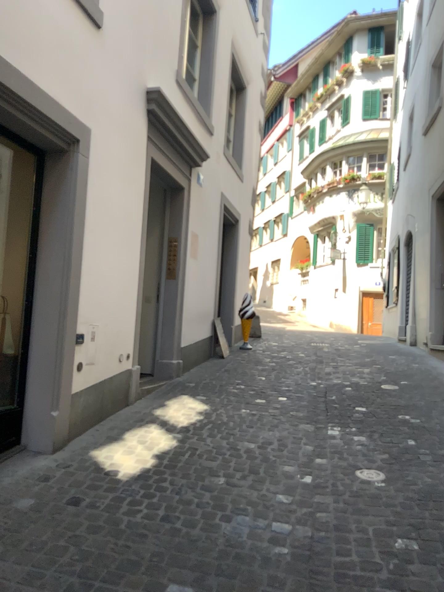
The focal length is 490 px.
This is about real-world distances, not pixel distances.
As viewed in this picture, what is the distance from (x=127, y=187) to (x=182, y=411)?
2036mm

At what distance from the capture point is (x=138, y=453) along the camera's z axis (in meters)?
3.31

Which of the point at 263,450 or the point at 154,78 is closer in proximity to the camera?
the point at 263,450

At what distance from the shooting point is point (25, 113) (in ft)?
9.57

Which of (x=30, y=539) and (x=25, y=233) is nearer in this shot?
(x=30, y=539)

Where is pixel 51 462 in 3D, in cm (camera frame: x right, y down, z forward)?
(-108, 105, 308)

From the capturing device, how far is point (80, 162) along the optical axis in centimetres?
340

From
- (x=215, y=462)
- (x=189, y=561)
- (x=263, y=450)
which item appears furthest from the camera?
(x=263, y=450)

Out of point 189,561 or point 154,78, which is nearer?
point 189,561

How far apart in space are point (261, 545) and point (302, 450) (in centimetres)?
129

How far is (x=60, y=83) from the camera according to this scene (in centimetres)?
318

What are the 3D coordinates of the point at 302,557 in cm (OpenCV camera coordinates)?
(36, 120, 224)

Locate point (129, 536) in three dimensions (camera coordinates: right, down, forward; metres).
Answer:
(-0.44, 1.14, 2.31)

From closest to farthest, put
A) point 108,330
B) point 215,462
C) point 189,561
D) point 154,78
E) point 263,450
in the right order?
point 189,561 → point 215,462 → point 263,450 → point 108,330 → point 154,78

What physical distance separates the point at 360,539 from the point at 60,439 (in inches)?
80.6

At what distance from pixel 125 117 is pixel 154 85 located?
2.41 feet

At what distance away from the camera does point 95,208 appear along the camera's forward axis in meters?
3.69

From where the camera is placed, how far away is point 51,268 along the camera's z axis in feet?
11.1

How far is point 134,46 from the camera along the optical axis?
4.26 metres

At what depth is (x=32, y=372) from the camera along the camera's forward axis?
334cm

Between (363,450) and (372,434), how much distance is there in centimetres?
37

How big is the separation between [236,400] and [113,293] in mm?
1619

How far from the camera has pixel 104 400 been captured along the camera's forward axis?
402cm
